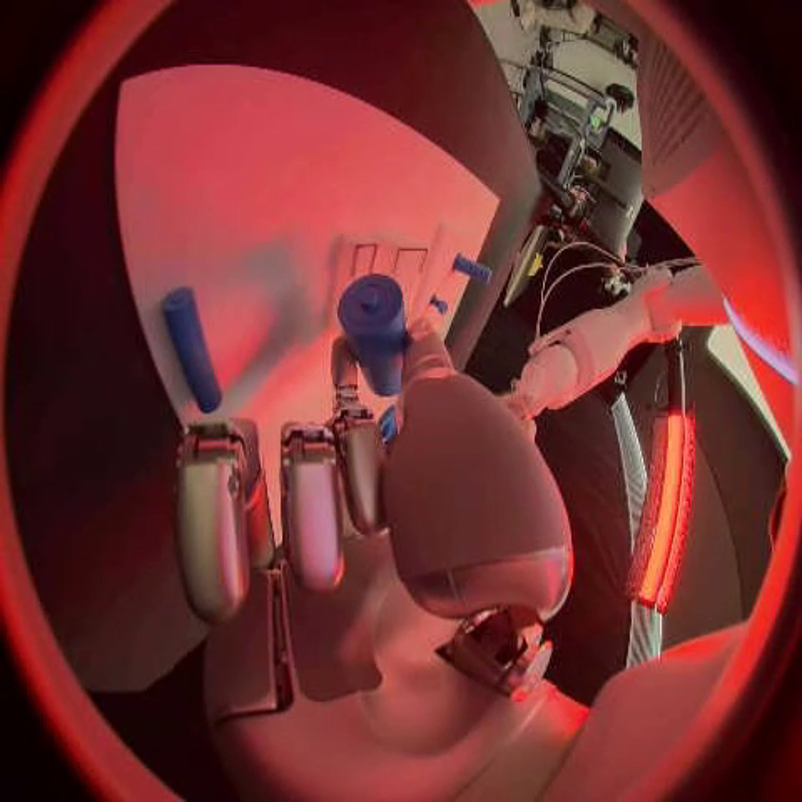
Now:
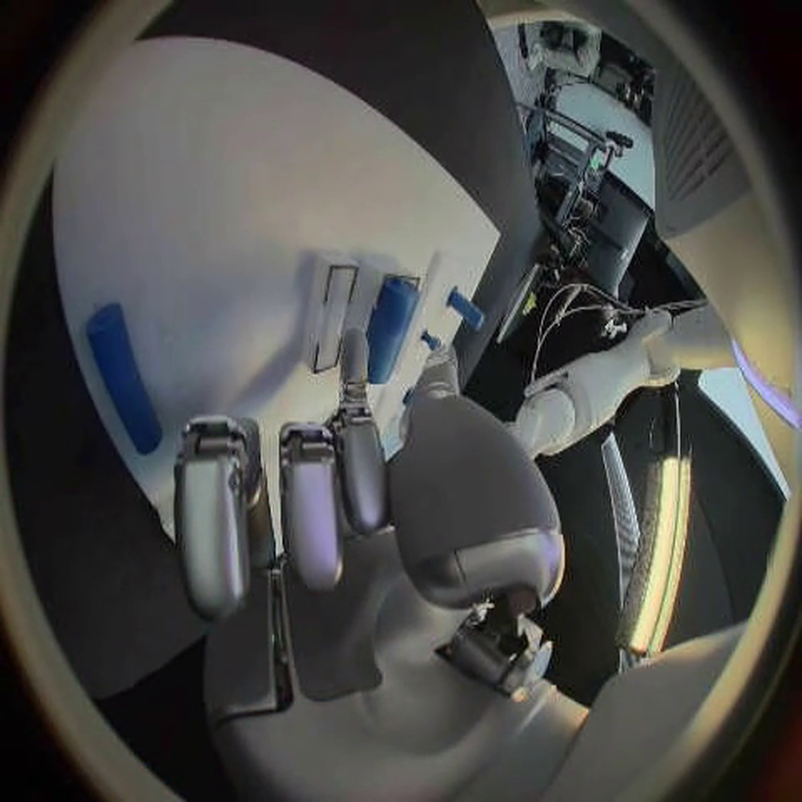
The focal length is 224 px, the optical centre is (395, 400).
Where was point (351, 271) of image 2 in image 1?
[370, 248]
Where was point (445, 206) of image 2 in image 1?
[445, 183]
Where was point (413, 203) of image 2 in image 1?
[418, 184]
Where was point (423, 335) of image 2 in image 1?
[432, 299]
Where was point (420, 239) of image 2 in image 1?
[425, 215]
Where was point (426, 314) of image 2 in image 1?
[435, 280]
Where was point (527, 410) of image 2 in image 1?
[531, 366]
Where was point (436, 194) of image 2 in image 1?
[437, 174]
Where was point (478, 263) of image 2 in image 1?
[479, 229]
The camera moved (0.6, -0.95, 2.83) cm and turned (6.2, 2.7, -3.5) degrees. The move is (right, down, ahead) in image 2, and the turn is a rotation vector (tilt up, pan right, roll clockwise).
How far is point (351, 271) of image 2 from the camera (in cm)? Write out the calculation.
In image 1: (370, 248)
Lens distortion: too large to triangulate
Depth ≈ 10.9 cm
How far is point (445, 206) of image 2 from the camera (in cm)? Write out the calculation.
In image 1: (445, 183)
Lens distortion: too large to triangulate
Depth ≈ 15.3 cm
